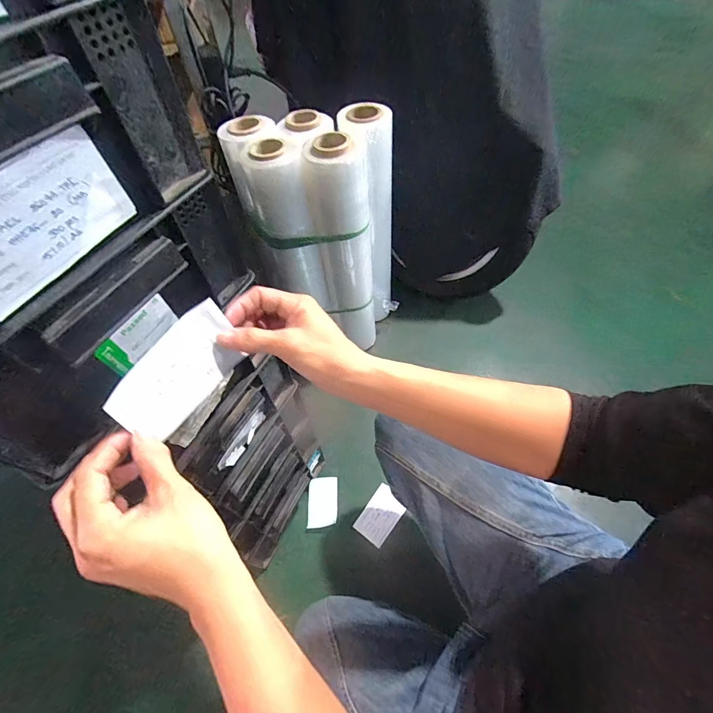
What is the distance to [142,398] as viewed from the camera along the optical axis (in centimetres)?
25.9

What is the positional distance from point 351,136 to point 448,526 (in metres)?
0.602

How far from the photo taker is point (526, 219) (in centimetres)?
102.0

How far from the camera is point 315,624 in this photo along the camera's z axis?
564 millimetres

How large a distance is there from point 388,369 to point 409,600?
567 millimetres

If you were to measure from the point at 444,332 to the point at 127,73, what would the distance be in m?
0.926

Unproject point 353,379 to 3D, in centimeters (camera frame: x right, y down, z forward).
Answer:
(-0.3, 1.8, 30.1)

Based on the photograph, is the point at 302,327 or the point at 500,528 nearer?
the point at 302,327

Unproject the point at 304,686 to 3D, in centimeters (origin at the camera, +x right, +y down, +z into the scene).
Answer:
(-3.1, 19.7, 22.4)

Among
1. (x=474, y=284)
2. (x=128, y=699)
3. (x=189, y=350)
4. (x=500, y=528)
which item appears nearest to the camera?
(x=189, y=350)

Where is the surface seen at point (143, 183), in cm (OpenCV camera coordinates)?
(-14.3, -11.6, 25.2)

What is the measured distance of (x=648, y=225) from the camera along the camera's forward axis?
4.193 feet

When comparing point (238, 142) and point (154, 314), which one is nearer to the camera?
point (154, 314)

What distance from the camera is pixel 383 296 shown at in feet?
3.102

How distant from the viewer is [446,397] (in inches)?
12.29

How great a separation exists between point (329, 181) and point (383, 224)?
228 mm

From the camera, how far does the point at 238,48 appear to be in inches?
25.38

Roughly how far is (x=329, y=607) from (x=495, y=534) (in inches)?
12.22

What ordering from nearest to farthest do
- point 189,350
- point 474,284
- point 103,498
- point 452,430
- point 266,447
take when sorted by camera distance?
point 103,498
point 189,350
point 452,430
point 266,447
point 474,284

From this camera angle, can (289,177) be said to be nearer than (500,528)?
No

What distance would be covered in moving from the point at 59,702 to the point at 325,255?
3.024ft

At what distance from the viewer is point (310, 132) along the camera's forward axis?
2.050ft

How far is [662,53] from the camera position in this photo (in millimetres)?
1707
